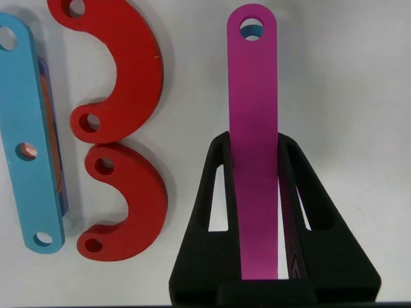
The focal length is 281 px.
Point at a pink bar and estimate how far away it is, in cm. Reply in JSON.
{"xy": [252, 96], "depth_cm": 11.1}
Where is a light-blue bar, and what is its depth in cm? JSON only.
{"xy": [19, 129], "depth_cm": 12.9}
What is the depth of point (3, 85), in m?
0.122
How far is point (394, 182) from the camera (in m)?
0.163
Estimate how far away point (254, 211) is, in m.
0.122
